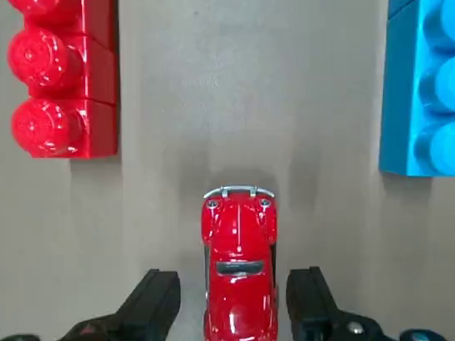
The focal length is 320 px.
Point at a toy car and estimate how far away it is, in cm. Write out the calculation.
Position in the image: (240, 225)
Edge pixels: (205, 276), (275, 275)
Span in the image = √((275 - 205)² + (276 - 275)²) = 70 px
Actual span ≈ 4.0 cm
Distance = focal length × actual span / span in the image = 320 × 4.0 / 70 = 18.3 cm
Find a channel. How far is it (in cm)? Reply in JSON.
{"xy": [253, 83], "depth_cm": 20.1}
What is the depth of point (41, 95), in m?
0.159
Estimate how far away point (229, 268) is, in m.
0.178
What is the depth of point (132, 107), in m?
0.199
